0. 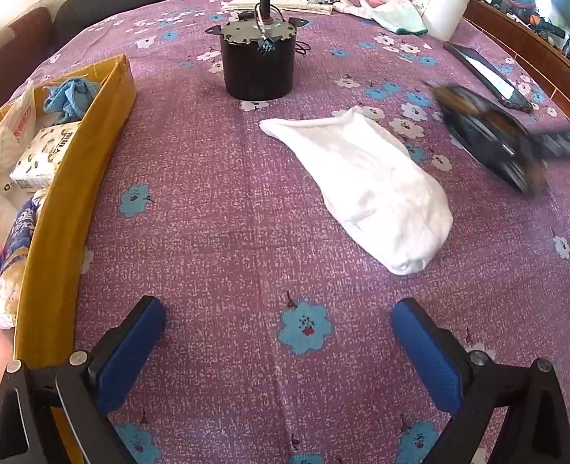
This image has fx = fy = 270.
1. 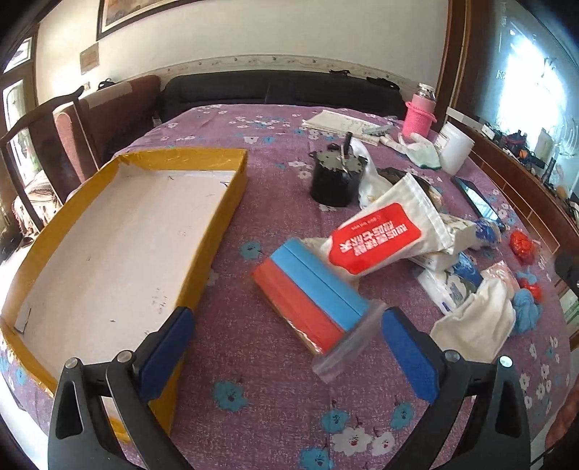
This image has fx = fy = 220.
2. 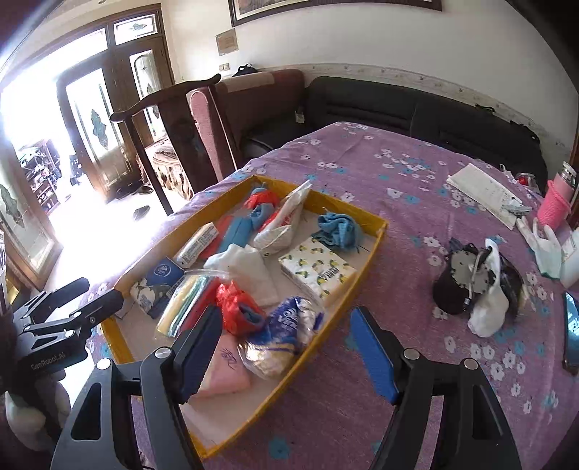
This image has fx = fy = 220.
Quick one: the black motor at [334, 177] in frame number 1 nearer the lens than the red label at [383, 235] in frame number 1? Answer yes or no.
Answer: no
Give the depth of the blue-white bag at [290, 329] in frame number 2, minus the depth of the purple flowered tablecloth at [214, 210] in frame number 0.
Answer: 5 cm
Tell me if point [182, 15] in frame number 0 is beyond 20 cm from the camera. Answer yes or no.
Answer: yes
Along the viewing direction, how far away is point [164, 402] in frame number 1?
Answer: 9 cm
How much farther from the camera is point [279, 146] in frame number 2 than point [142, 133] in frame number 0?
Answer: 109 cm
